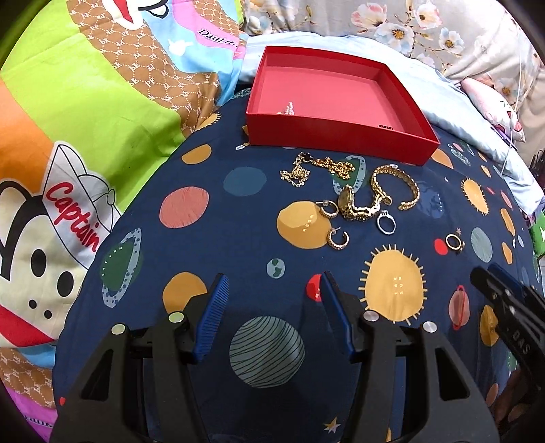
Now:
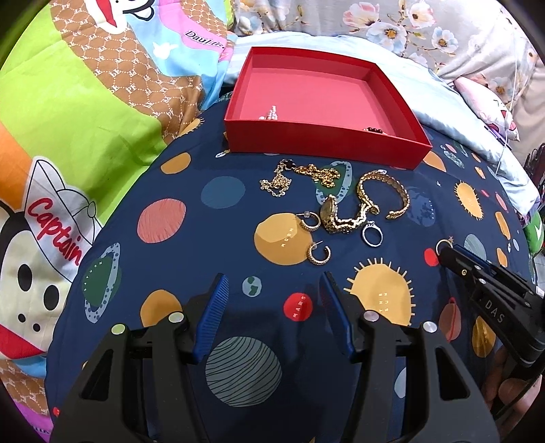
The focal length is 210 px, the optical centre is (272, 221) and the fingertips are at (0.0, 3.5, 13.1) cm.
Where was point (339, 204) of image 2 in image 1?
[355, 194]
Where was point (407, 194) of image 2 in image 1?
[417, 187]
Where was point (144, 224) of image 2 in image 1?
[167, 210]
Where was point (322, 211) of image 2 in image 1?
[340, 200]
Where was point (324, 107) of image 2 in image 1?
[337, 105]
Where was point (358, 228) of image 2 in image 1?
[373, 216]
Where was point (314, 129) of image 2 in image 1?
[329, 124]
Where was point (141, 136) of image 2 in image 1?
[162, 127]
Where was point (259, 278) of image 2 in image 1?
[283, 260]
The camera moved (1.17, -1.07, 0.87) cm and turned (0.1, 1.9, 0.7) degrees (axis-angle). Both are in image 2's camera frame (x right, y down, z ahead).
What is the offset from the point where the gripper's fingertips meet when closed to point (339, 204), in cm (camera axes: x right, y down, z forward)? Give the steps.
Match in image 1: (355, 194)
Lens distortion: too large to triangulate
Depth by eye: about 18.4 cm
Right of the camera: about 6.1 cm
Down from the camera: about -1.5 cm
Offset = (right, down, depth) - fingertips = (6.1, -1.5, 18.4) - (0.0, 3.5, 13.1) = (6.1, -5.0, 5.3) cm
Between the fingers? no
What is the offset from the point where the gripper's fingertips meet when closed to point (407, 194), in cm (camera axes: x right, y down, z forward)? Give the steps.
Match in image 1: (417, 187)
Lens distortion: too large to triangulate
Depth by eye: about 18.8 cm
Right of the camera: about 14.2 cm
Down from the camera: about -2.8 cm
Offset = (right, down, depth) - fingertips = (14.2, -2.8, 18.8) - (0.0, 3.5, 13.1) = (14.2, -6.3, 5.7) cm
Between the fingers? no
